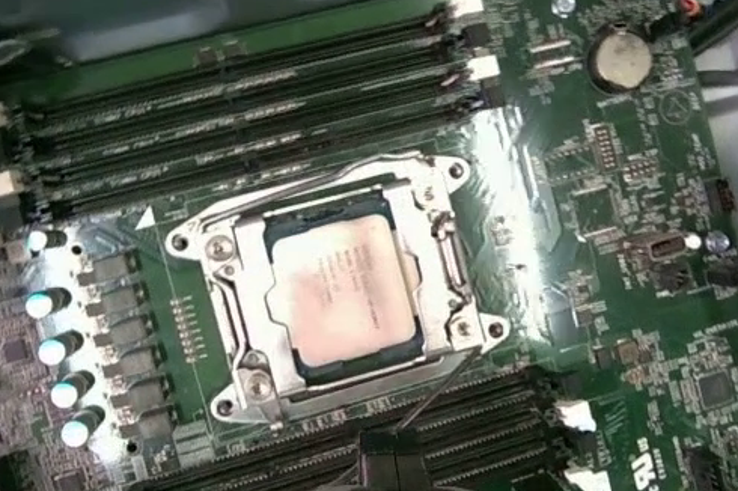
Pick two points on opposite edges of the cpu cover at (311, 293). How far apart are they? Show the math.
Actual span ~ 8.3 cm
Edges: (214, 317), (463, 258)
Apparent span = sqrt((463 - 214)**2 + (317 - 258)**2) = 256 px
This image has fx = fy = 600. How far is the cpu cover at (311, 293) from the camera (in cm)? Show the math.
Distance = focal length * actual span / apparent span = 600 * 8.3 / 256 = 19.5 cm
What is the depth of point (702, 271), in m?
0.214
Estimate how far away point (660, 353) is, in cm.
21.2
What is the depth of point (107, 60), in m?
0.190
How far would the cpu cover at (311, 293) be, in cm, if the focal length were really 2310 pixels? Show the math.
Distance = focal length * actual span / apparent span = 2310 * 8.3 / 256 = 74.9 cm
